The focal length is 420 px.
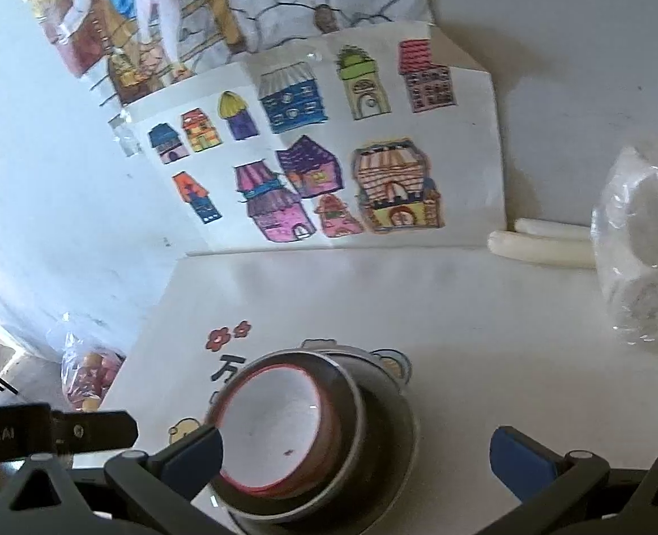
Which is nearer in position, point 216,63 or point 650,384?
point 650,384

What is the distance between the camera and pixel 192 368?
43.3 centimetres

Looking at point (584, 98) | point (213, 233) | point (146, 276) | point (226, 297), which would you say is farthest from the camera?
point (146, 276)

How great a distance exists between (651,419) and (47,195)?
86.5 cm

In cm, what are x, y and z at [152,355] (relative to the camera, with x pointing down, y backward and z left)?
(10.3, -47.9, 22.1)

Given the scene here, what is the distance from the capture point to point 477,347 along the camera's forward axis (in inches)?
12.53

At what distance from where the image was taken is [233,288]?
1.636 ft

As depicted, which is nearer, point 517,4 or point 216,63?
point 517,4

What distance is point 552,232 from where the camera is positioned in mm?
336

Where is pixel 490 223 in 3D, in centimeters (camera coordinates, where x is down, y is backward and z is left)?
(-4.4, -36.6, -14.8)

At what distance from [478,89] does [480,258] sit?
0.16 metres

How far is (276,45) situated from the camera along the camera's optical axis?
315mm

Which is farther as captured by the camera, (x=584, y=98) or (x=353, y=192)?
(x=353, y=192)

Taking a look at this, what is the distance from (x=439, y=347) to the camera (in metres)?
0.33

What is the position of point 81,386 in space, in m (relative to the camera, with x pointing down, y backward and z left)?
(0.340, -1.094, 0.777)

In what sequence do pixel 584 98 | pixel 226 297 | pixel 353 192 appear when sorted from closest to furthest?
pixel 584 98
pixel 353 192
pixel 226 297

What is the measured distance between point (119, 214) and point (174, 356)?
0.27 m

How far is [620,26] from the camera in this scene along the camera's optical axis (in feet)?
0.66

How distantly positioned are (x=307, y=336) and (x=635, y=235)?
0.30 metres

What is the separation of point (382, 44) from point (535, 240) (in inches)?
8.32

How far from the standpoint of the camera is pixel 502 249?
0.36m

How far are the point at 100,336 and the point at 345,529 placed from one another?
1122 mm

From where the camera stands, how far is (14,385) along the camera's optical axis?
1.98 m
